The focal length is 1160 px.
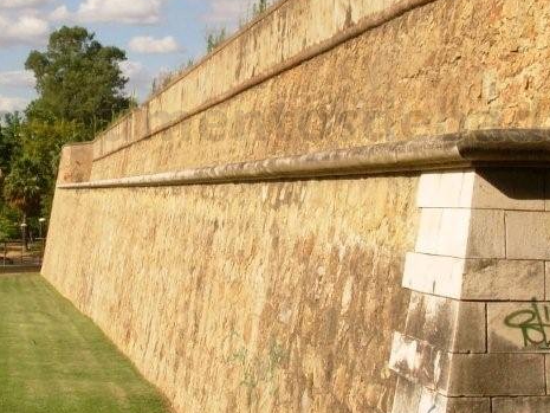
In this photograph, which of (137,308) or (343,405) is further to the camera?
(137,308)

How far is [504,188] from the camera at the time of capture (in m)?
5.00

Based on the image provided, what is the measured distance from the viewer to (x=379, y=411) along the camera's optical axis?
5804 millimetres

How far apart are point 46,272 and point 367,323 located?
1351 inches

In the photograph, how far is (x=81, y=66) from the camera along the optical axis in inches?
2955

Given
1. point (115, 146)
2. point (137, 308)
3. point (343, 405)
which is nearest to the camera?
point (343, 405)

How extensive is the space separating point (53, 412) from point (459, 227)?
7276 millimetres

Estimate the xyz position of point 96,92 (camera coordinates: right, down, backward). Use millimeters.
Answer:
(-11367, -7213, -72931)

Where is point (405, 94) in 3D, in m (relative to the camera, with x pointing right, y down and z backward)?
(0.95, -0.82, -8.46)

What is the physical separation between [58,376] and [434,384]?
9.64 m

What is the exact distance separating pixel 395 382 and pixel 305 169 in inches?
98.7

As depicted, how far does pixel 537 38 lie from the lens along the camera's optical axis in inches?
266

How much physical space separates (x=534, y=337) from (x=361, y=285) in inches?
65.4

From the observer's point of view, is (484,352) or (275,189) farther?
(275,189)

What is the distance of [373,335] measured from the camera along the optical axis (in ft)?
20.1

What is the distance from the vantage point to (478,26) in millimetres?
7429

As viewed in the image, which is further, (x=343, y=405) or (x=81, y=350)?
(x=81, y=350)

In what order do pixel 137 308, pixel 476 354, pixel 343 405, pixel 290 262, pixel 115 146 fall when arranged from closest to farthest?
1. pixel 476 354
2. pixel 343 405
3. pixel 290 262
4. pixel 137 308
5. pixel 115 146

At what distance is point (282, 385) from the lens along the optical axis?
7.75 metres

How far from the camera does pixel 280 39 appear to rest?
12230 mm

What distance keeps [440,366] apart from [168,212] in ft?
34.4

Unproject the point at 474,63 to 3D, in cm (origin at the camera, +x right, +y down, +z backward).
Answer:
(127, -91, -739)

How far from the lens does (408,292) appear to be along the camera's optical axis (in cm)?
568
